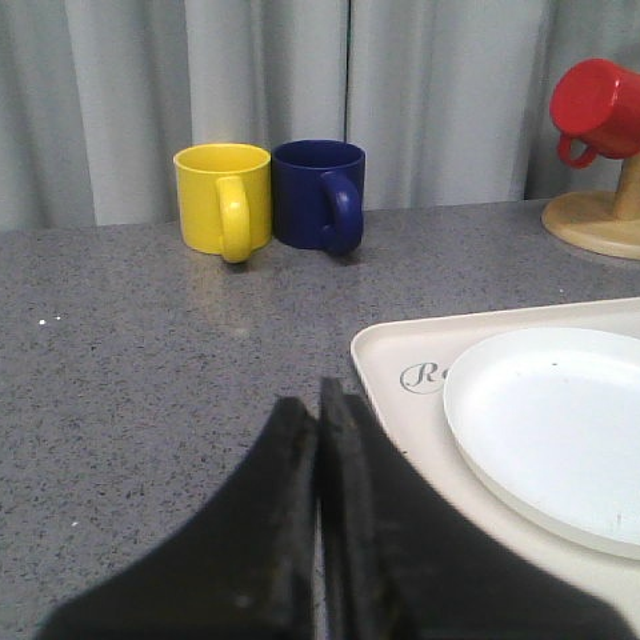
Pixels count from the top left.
Prompt: Turning the image 90 degrees counterclockwise, in which half would the yellow mug at (x=222, y=176) land, top or bottom?
Response: bottom

Prompt: If the yellow mug at (x=222, y=176) were pushed directly away from the centre of the photo, which way would it move in the image, left or right?
Response: left

